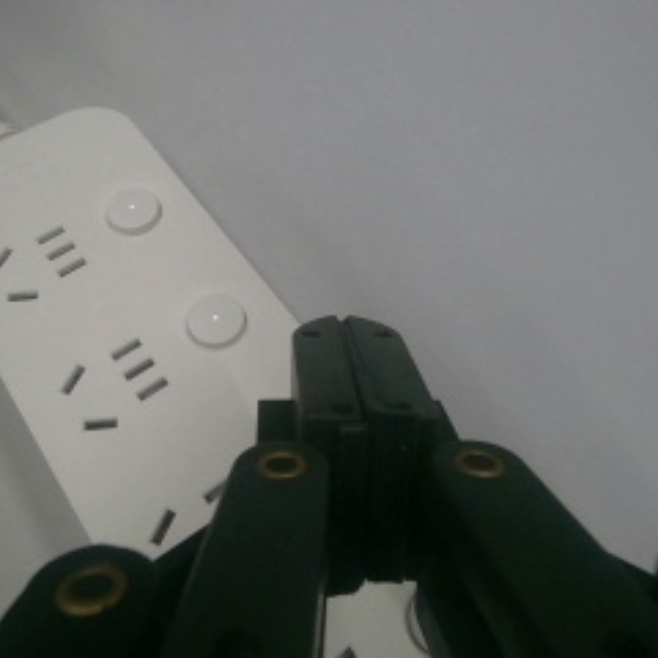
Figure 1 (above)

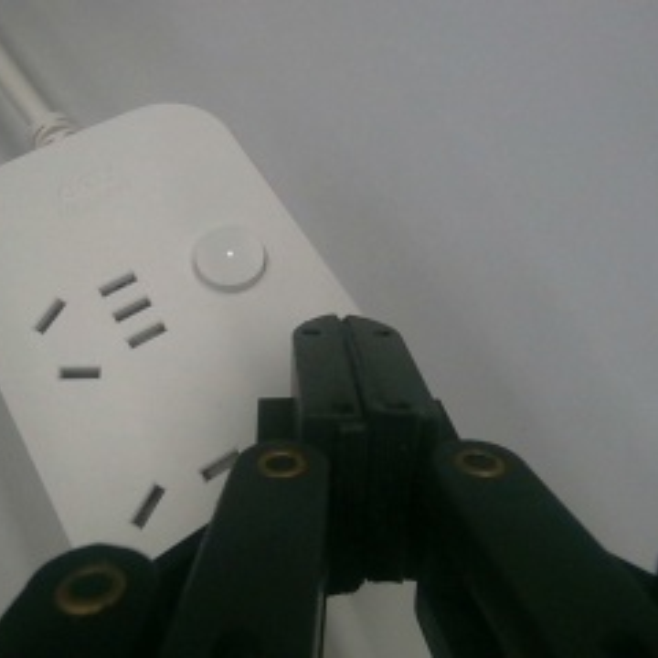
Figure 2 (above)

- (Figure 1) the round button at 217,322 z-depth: 14.9 cm
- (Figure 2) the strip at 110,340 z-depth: 11.4 cm
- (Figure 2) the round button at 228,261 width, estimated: 1.4 cm
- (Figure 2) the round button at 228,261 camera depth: 12.1 cm
